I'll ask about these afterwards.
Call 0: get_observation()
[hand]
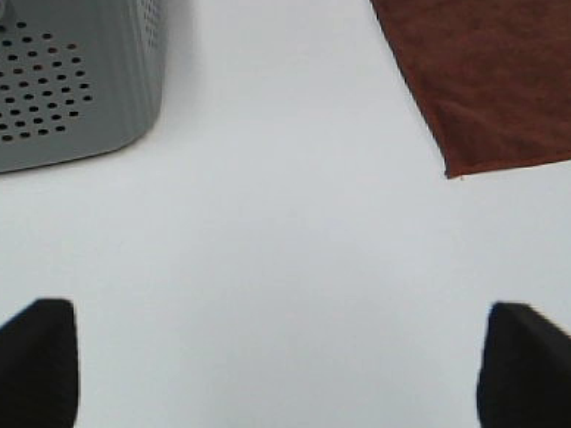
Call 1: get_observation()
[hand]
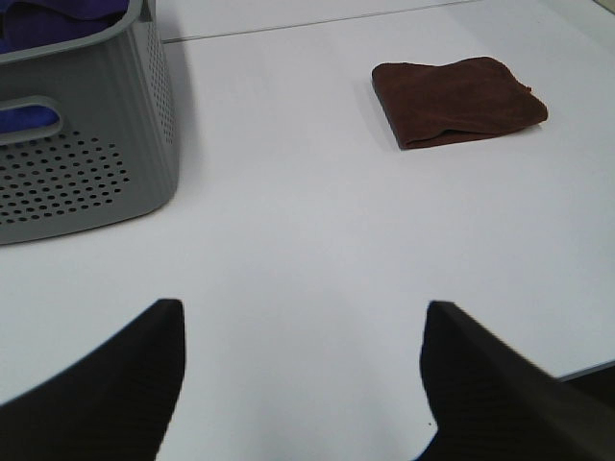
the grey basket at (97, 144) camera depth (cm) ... 37.9
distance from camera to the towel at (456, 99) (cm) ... 58.7
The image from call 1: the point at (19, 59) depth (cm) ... 30.2
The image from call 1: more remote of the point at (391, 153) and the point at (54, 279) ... point at (391, 153)
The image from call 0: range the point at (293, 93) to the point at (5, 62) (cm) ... 19.8
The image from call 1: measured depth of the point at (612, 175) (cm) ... 50.6
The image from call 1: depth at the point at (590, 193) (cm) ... 48.9
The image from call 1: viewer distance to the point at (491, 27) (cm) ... 70.1
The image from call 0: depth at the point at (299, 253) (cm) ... 42.8
